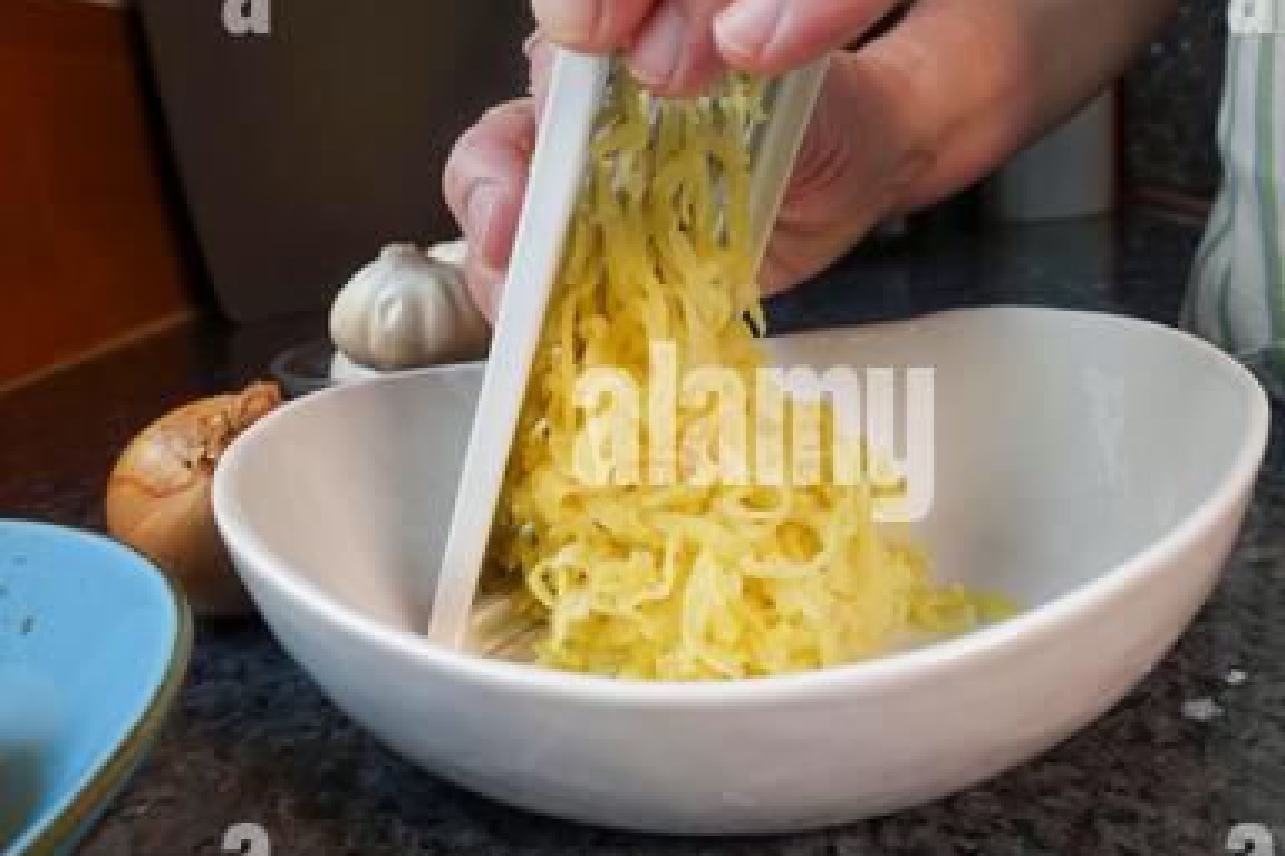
Depth of the onion at (185,496) from the viewer?
a) 109.2 centimeters
b) 51.2 centimeters
b

